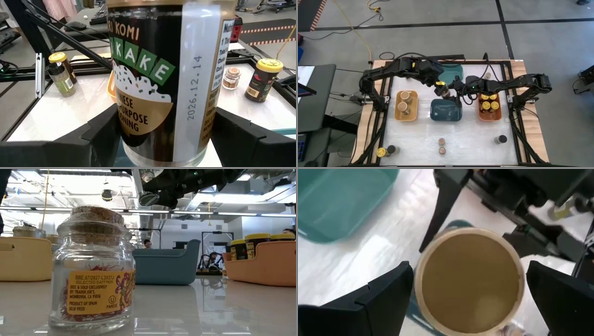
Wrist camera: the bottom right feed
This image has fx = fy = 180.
how far is the hand from the tan lid at (468, 282) at the finger tips
Measure in cm.
=> 0.9 centimeters.
